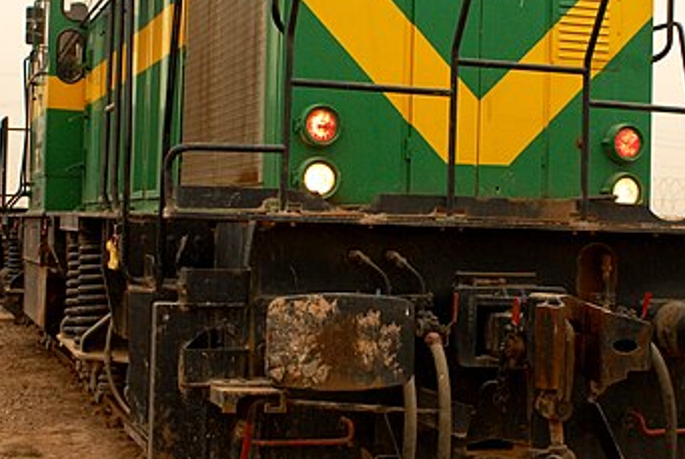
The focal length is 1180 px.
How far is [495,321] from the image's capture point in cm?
414

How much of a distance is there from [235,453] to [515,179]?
1.82 meters

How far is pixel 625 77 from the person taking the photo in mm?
5397

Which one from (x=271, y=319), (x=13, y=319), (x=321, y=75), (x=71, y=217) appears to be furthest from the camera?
(x=13, y=319)

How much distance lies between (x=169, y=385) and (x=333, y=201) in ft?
3.60

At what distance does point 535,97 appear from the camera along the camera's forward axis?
5.20m

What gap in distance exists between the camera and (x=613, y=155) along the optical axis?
208 inches

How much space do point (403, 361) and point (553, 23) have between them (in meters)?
2.10

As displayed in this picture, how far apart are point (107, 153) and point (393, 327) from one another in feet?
9.66

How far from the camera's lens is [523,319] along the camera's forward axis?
403 cm

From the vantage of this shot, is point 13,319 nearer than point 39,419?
No

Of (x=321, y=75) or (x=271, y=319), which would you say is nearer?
(x=271, y=319)

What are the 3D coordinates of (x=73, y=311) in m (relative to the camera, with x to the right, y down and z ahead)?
(-1.58, 0.48, 7.00)

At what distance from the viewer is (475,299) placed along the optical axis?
165 inches

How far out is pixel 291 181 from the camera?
15.5 ft

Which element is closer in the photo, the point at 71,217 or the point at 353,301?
the point at 353,301

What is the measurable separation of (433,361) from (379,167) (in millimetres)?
1146

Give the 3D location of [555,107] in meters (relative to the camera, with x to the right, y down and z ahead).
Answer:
(0.95, -0.54, 5.23)

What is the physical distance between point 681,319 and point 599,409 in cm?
45

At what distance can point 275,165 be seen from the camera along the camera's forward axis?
4.83 m

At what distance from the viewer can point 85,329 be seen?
687 cm

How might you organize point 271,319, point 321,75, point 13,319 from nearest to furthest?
1. point 271,319
2. point 321,75
3. point 13,319

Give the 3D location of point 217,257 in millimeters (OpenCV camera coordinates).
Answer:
(-480, 107, 4560)
